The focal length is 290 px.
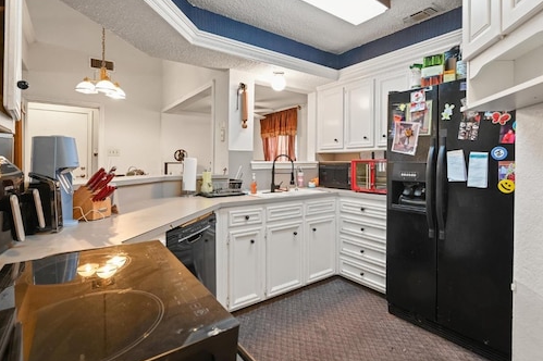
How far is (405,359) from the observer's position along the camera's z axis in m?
1.75

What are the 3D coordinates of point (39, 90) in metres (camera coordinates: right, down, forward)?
(-3.02, -1.19, 3.98)

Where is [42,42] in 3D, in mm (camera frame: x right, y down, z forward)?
(-3006, -1834, 3988)

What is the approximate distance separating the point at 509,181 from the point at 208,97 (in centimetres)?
350

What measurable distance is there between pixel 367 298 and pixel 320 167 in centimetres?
140

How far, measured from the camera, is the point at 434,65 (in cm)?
204

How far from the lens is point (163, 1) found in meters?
1.86

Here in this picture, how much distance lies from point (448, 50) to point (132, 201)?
270 cm

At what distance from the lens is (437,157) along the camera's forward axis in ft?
6.11

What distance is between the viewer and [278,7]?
2.26 m

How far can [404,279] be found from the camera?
213cm

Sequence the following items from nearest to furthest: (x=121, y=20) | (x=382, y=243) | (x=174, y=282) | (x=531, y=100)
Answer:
(x=174, y=282) → (x=531, y=100) → (x=121, y=20) → (x=382, y=243)

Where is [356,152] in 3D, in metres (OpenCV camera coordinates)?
(1.01, -0.33, 3.32)

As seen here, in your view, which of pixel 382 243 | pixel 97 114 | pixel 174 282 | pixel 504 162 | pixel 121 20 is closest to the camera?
pixel 174 282

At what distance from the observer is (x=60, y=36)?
405 centimetres

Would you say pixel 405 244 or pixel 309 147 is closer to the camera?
pixel 405 244

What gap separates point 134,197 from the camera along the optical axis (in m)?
2.35

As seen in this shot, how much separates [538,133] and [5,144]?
7.47ft

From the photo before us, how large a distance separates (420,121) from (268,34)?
1.61 metres

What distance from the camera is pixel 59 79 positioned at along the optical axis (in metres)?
4.11

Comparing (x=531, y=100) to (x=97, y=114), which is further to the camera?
(x=97, y=114)

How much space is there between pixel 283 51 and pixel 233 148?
1.07 metres

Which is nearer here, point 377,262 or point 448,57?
point 448,57
